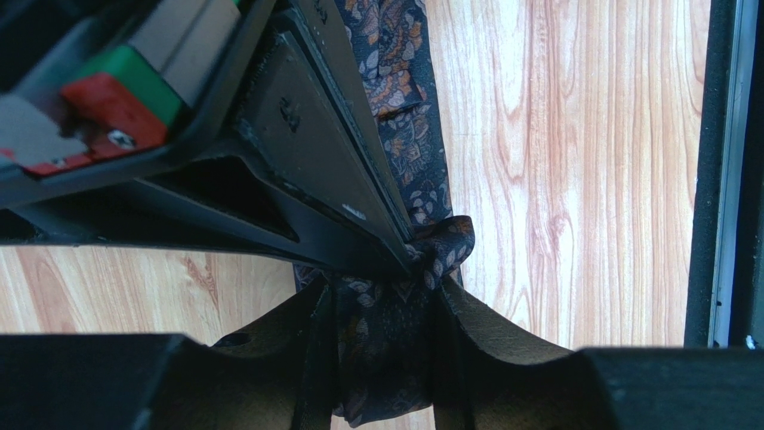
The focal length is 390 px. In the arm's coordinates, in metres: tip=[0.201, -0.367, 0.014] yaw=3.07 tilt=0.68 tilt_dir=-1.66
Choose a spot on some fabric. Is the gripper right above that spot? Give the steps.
Fabric: at (385, 332)
Where the gripper would land: (385, 268)
Gap right in the picture ≈ 0.001 m
Gap up in the picture ≈ -0.010 m
Picture right, in the arm's axes = (cos(yaw), sin(yaw)) = (cos(3.07), sin(3.07)) = (-0.997, 0.072)
Picture up, in the arm's axes = (-sin(yaw), cos(yaw)) = (-0.072, -0.997)
Move = gap right × picture right + gap up × picture up = 0.001 × (-0.997, 0.072) + (-0.010) × (-0.072, -0.997) = (0.000, 0.010) m
Goal = tip + move = (0.201, -0.367) + (0.000, 0.010) = (0.201, -0.357) m
Length of the move = √(0.000² + 0.010²) = 0.010 m
Lined up (within 0.02 m)? 0.010 < 0.02, so yes
